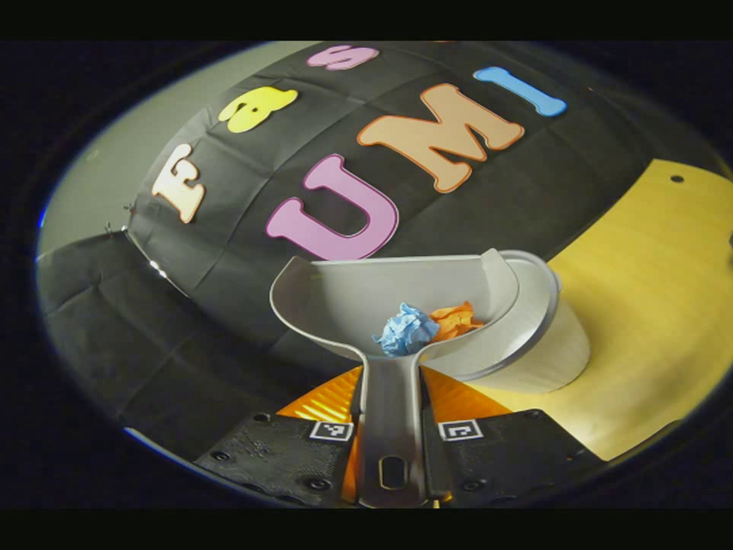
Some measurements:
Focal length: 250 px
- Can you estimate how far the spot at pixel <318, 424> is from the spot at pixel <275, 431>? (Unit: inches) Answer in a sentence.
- A string stretched from the spot at pixel <275, 431> to the spot at pixel <318, 424> would measure 0.6 inches.
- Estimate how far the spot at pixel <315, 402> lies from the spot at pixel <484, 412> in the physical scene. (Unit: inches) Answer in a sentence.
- Measured in 3D, the distance from the spot at pixel <484, 412> to the spot at pixel <315, 402> is 2.8 inches.
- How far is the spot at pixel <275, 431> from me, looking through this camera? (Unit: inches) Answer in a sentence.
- Seen from the camera, the spot at pixel <275, 431> lies at a depth of 2.4 inches.
